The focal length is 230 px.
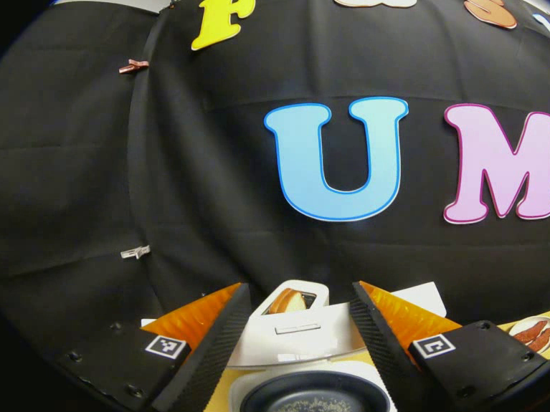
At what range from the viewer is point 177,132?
58.3 cm

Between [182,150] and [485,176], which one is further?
[182,150]

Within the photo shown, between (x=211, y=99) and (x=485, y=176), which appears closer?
(x=485, y=176)

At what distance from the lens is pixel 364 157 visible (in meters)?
0.429

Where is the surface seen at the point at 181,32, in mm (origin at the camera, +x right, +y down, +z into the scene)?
(-344, -650, 511)

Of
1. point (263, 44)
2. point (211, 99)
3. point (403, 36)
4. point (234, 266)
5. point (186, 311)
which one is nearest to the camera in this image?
point (186, 311)

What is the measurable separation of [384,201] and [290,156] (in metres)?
0.229

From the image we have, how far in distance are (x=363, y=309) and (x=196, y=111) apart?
0.622 metres

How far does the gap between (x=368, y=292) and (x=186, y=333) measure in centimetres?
11.4

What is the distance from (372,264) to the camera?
467 mm

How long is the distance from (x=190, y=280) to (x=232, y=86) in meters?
0.671

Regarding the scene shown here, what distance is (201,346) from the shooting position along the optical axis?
8.3 cm

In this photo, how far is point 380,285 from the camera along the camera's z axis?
47.1 cm

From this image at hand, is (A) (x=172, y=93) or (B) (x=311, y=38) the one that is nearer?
(B) (x=311, y=38)

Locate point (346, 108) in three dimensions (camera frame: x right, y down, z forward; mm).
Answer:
(146, -229, 418)

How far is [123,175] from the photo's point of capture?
626mm

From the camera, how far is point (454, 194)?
0.368m

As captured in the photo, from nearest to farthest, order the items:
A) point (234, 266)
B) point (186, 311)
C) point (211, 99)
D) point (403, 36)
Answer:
point (186, 311) < point (403, 36) < point (211, 99) < point (234, 266)

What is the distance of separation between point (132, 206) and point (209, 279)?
369 millimetres

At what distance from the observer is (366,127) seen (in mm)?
410

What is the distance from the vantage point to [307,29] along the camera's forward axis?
0.392 meters

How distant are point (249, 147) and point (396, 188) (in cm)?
34.4

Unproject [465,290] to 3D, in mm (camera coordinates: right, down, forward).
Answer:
(449, 248, 377)
